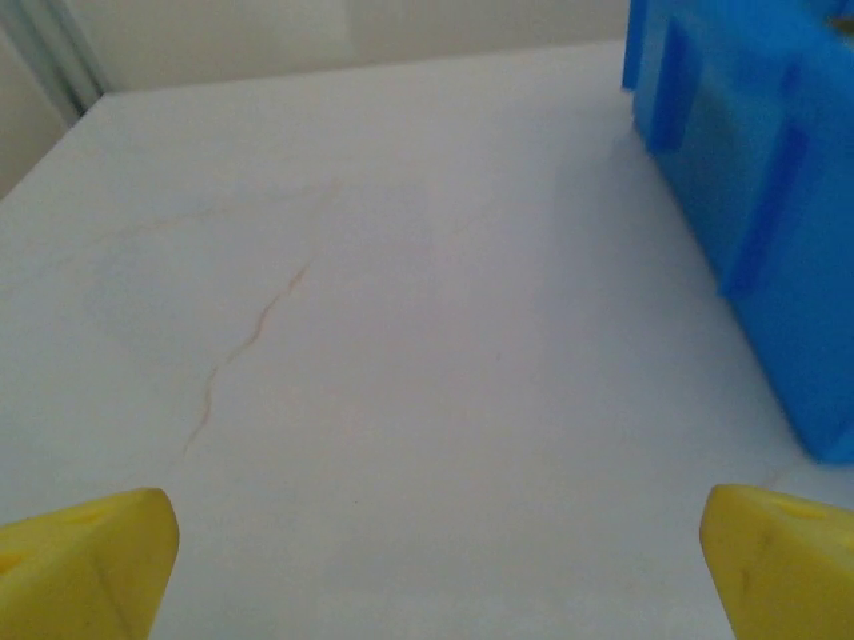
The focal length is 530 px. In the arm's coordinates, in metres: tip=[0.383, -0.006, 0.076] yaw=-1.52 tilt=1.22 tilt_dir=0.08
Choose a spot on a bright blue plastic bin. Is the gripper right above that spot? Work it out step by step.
Bright blue plastic bin: at (742, 83)
Spot straight below the gripper: (458, 613)
Error right in the picture ≈ 0.083 m
Error up in the picture ≈ 0.097 m
Picture right, in the arm's axes = (cos(yaw), sin(yaw)) = (cos(-1.52), sin(-1.52)) = (0.051, -0.999)
Picture up, in the arm's axes = (-sin(yaw), cos(yaw)) = (0.999, 0.051)
Move = error right × picture right + error up × picture up = 0.083 × (0.051, -0.999) + 0.097 × (0.999, 0.051) = (0.101, -0.078) m
Goal = tip + move = (0.383, -0.006) + (0.101, -0.078) = (0.484, -0.084) m
Distance to move = √(0.101² + (-0.078)²) = 0.128 m
Lined up (within 0.02 m)? 0.128 ≥ 0.02, so no
